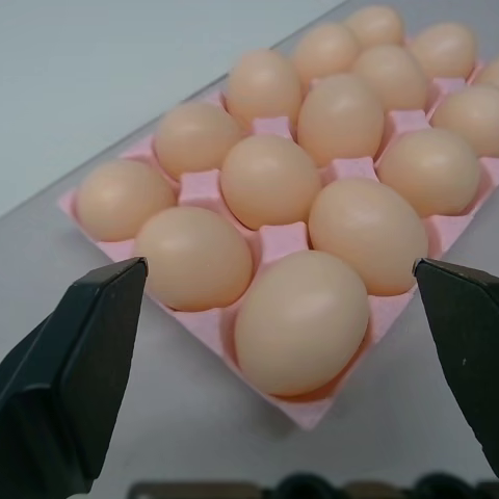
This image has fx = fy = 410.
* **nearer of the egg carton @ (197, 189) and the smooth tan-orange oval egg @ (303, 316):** The smooth tan-orange oval egg.
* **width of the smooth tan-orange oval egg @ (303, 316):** 0.045 meters.
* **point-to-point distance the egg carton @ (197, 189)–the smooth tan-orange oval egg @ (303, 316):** 0.076 meters.
